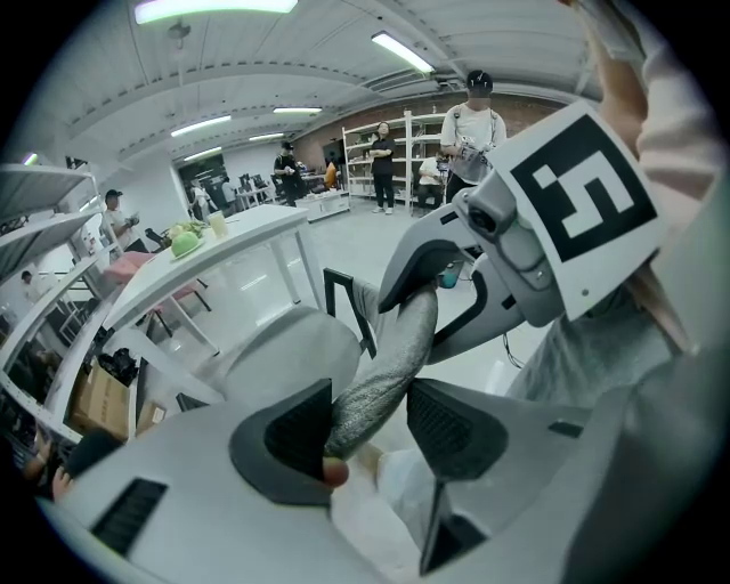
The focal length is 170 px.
**Question:** Where along the depth axis is point (370, 270), counting from the camera?
**Answer:** I'd say 1.680 m.

**Question:** Along the viewing direction, how far away is point (522, 297)?
**Answer:** Estimated at 0.087 m.

**Question:** Between point (278, 306) and point (251, 245), which is nearer the lens?
**Answer:** Point (251, 245) is closer to the camera.

**Question:** Which has the larger depth value, point (503, 212) or point (268, 316)?
**Answer:** Point (268, 316) sits farther back.

**Question:** In this picture, how far from the camera is point (232, 248)?
**Answer:** It's roughly 0.452 m from the lens.

